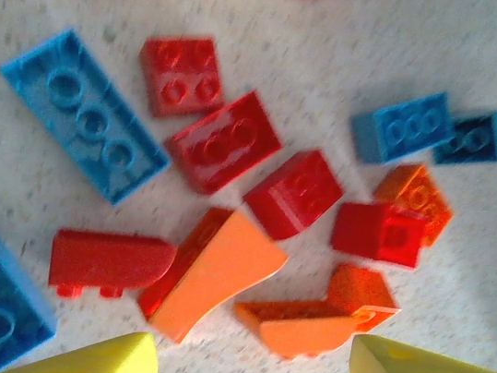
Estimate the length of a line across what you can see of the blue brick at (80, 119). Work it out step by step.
Physical size ≈ 3.1 cm
Opposite edges: (56, 138), (117, 91)
Size in pixels = √((117 − 56)² + (138 − 91)²) = 77 px
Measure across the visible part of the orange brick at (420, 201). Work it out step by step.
Physical size ≈ 5.2 cm
Opposite edges: (390, 173), (446, 225)
Size in pixels = √((446 − 390)² + (225 − 173)²) = 76 px
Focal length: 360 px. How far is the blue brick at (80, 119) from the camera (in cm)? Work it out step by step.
Distance = focal length × physical size ÷ size in pixels = 360 × 3.1 ÷ 77 = 14.5 cm
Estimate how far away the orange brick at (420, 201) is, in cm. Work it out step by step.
Distance = focal length × physical size ÷ size in pixels = 360 × 5.2 ÷ 76 = 24.6 cm
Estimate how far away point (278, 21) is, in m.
0.20
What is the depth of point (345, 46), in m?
0.22
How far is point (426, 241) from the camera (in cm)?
23.3
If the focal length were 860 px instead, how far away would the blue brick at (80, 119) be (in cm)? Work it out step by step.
Distance = focal length × physical size ÷ size in pixels = 860 × 3.1 ÷ 77 = 34.6 cm
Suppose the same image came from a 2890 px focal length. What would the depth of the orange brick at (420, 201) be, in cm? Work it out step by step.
Distance = focal length × physical size ÷ size in pixels = 2890 × 5.2 ÷ 76 = 197.7 cm
